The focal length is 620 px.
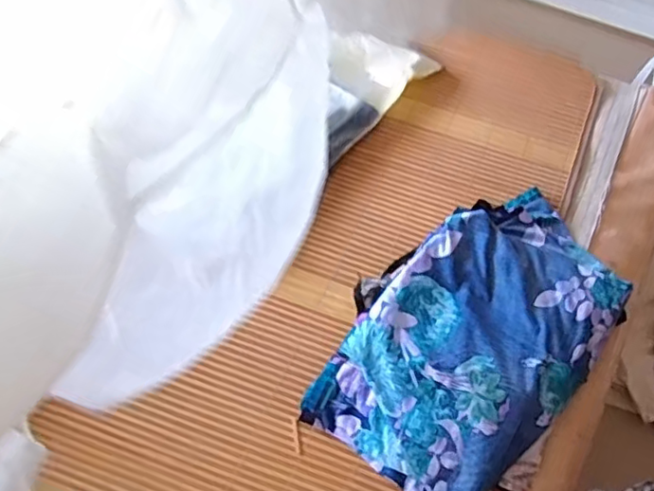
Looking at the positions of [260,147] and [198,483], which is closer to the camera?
[260,147]

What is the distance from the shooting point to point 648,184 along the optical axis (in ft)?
2.56

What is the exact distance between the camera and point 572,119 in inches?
32.49

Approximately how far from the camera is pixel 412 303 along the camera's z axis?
68.1 cm

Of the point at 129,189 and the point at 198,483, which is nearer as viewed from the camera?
the point at 129,189

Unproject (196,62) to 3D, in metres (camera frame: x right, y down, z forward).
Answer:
(-0.081, -0.119, 0.423)

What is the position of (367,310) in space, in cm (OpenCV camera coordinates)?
(4.9, 7.4, 70.6)

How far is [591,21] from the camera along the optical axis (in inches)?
60.78

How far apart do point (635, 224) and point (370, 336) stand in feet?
1.27

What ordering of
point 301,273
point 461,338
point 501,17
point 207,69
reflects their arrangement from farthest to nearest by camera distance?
point 501,17
point 301,273
point 461,338
point 207,69

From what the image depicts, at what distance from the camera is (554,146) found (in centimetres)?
81.4

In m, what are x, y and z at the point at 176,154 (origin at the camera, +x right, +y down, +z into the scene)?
(-0.096, -0.060, 0.435)

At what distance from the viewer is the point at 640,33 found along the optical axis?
154.1 cm

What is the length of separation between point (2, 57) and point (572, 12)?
1525 mm

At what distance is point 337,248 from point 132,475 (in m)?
0.33

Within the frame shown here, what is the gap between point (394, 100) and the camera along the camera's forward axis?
2.836 ft

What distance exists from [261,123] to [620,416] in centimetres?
91.8

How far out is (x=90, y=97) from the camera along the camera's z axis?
39.8cm

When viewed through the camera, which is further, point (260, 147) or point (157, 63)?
point (260, 147)

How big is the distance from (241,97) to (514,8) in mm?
1339

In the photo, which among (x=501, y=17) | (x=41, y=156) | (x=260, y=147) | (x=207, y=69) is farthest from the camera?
(x=501, y=17)

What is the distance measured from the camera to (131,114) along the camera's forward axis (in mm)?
411

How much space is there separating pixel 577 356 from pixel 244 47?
469 millimetres
